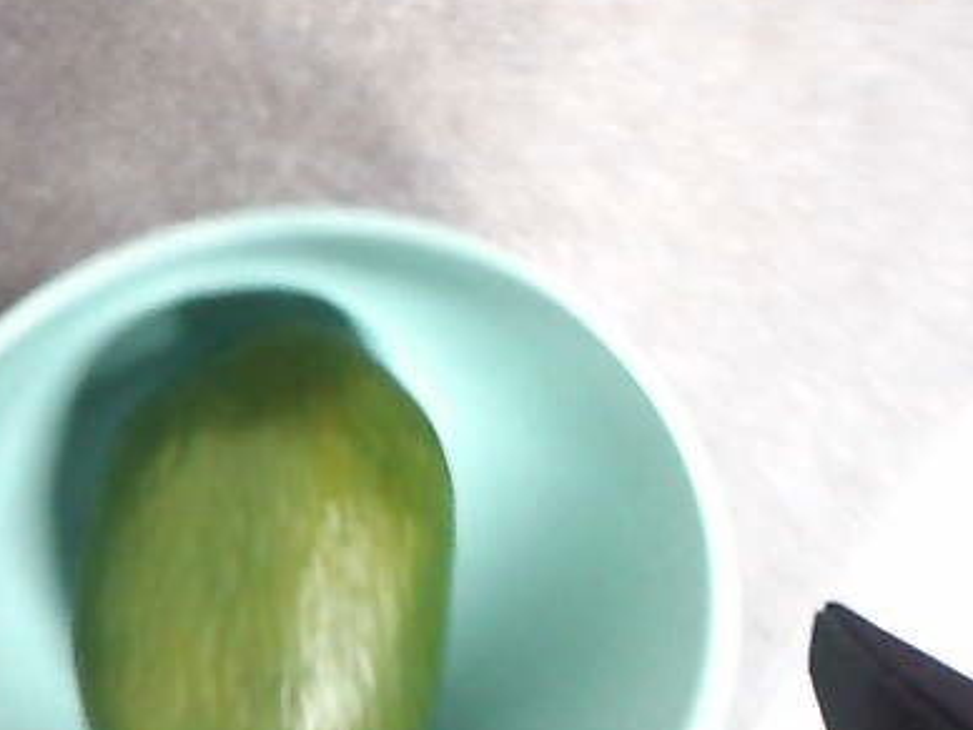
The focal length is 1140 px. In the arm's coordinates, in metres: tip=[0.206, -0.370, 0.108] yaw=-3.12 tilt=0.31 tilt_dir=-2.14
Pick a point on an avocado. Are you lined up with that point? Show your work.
Avocado: pixel (264, 590)
Where the gripper would land: (355, 551)
Error right in the image ≈ -0.012 m
Error up in the image ≈ -0.006 m
Image right, in the arm's axes = (cos(yaw), sin(yaw)) = (cos(-3.12), sin(-3.12)) = (-1.000, -0.022)
Image up, in the arm's axes = (-sin(yaw), cos(yaw)) = (0.022, -1.000)
Move = error right × image right + error up × image up = -0.012 × (-1.000, -0.022) + (-0.006) × (0.022, -1.000) = (0.012, 0.006) m
Goal = tip + move = (0.206, -0.370) + (0.012, 0.006) = (0.218, -0.364) m
Length of the move = √(0.012² + 0.006²) = 0.013 m
Lined up (within 0.02 m)? 0.013 < 0.02, so yes
